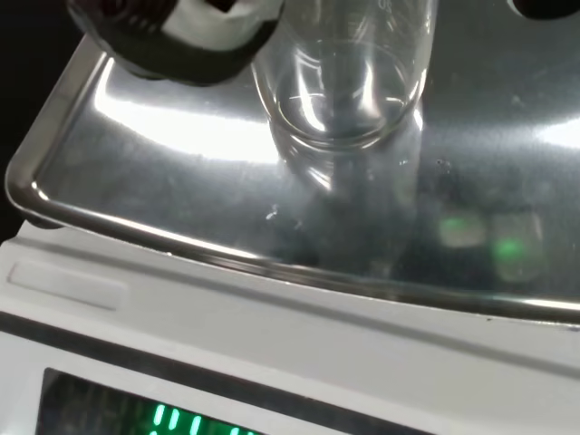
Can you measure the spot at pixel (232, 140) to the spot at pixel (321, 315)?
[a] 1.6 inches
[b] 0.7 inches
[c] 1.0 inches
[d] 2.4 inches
[d]

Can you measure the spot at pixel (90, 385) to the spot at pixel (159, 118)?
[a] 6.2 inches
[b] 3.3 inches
[b]

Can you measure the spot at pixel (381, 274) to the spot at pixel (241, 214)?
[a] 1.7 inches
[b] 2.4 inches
[a]

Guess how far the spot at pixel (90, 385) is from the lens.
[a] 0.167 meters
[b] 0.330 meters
[a]

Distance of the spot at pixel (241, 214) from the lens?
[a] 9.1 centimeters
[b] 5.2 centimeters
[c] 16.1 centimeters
[c]

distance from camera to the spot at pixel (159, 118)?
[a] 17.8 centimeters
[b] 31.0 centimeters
[a]

